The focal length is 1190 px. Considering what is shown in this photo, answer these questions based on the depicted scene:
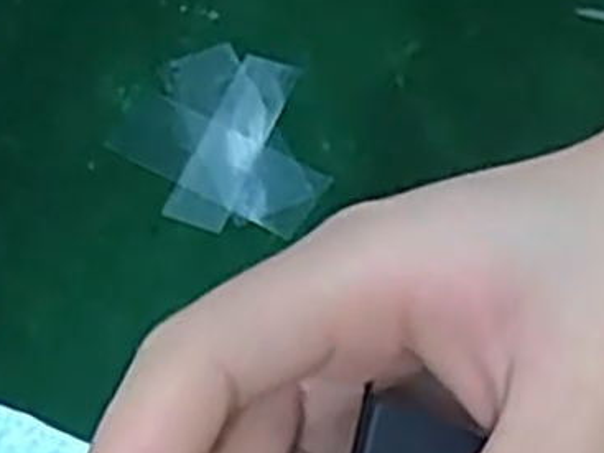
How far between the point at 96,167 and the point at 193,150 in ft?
0.081

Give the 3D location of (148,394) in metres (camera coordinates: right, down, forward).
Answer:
(-0.021, 0.023, 0.165)

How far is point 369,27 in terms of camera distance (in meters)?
0.326

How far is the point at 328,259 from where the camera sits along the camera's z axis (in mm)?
183

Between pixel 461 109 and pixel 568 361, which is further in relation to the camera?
pixel 461 109

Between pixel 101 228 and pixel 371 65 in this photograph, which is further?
pixel 371 65

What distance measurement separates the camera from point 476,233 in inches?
7.41

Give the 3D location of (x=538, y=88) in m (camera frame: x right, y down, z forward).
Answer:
(0.062, -0.036, 0.314)

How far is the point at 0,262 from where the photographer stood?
0.934 ft

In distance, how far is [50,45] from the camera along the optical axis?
321 millimetres

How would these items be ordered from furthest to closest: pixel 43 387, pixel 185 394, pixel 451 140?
pixel 451 140 → pixel 43 387 → pixel 185 394

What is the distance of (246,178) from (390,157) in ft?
0.124

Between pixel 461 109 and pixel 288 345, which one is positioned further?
pixel 461 109

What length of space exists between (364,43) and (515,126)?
0.155 ft

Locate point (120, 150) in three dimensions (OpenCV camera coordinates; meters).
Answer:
(-0.046, -0.019, 0.303)

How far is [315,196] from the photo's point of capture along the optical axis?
29.7 cm

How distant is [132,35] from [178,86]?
0.022 metres

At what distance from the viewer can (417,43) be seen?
0.322 m

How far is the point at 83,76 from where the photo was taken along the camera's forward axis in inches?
12.49

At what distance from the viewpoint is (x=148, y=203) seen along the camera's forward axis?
295 millimetres

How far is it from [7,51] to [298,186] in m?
0.089

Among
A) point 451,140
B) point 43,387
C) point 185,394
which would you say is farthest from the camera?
point 451,140

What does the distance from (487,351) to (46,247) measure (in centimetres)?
13.7
